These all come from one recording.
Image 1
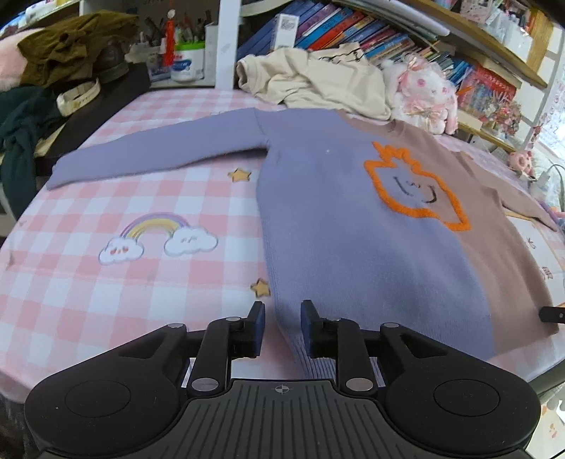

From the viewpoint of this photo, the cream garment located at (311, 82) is 447 millimeters away.
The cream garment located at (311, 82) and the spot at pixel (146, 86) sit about 369 millimeters from each other.
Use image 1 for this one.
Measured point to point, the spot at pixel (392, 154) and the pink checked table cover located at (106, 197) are 382 millimeters apart.
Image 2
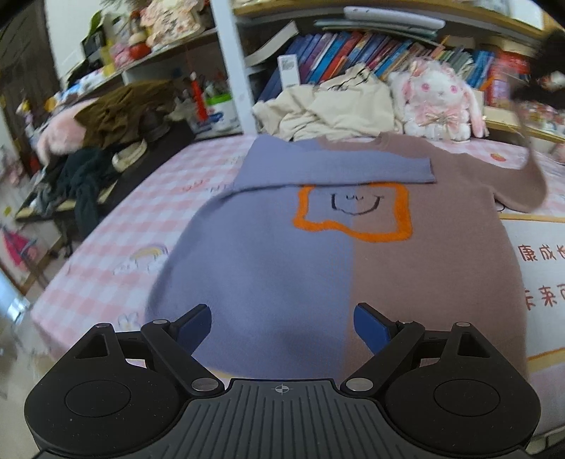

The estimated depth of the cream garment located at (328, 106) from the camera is 499 millimeters.
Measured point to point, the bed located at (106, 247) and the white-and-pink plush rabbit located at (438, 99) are 645 millimeters apart.
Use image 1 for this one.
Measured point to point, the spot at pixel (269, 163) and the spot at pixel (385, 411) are 266 millimeters apart.
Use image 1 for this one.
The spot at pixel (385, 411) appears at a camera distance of 49 millimeters.
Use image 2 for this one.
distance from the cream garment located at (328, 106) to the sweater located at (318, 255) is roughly 397 millimeters
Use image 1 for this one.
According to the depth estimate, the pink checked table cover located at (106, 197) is 228 millimeters from the camera.
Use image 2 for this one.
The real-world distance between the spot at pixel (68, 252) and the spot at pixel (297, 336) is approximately 1315 millimeters.
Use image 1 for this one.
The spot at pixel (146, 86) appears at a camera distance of 466 millimeters.
